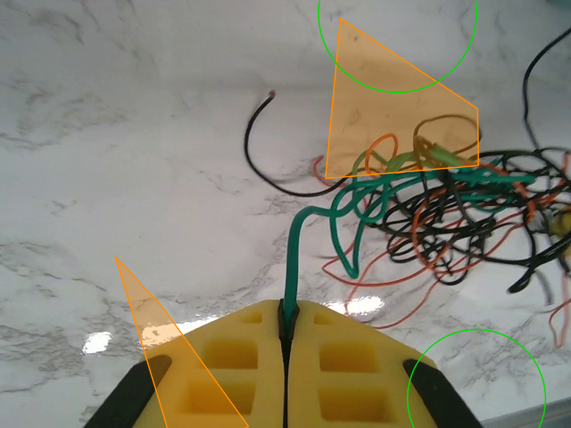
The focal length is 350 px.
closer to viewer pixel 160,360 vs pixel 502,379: Pixel 160,360.
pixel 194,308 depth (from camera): 232 mm.
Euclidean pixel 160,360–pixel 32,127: 191 mm.
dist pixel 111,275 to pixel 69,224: 39 mm.
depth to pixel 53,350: 209 mm.
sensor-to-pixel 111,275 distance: 214 mm.
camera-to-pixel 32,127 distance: 193 mm.
